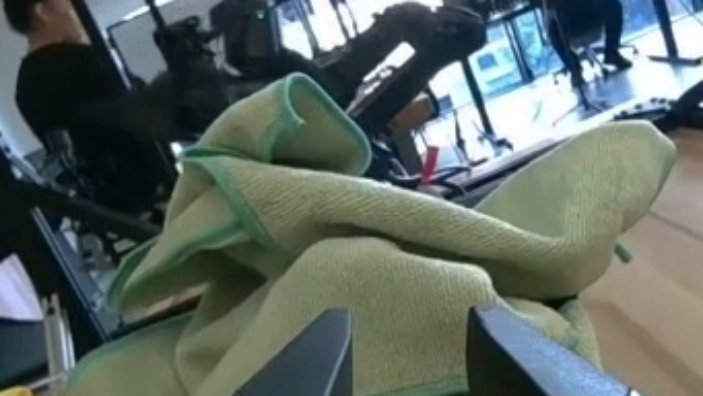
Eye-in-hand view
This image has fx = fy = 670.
depth at the spot at (501, 335): 9 cm
estimated depth of the spot at (254, 248): 30 cm
viewer distance to the spot at (438, 324): 25 cm
3D distance between the spot at (501, 335) and the spot at (337, 355): 2 cm
